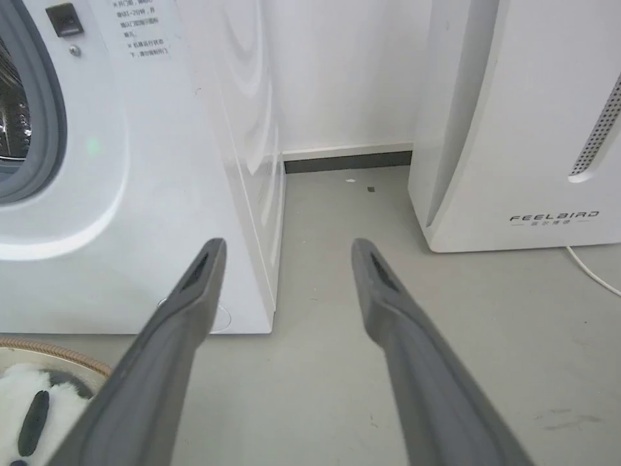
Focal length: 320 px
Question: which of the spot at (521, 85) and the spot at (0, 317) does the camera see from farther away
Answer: The spot at (0, 317)

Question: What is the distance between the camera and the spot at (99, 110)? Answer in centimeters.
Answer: About 28 centimeters

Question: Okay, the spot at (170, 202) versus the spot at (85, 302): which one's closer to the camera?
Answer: The spot at (170, 202)

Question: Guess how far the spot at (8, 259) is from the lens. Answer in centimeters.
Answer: About 39 centimeters

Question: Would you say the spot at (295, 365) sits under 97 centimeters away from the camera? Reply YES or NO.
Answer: YES

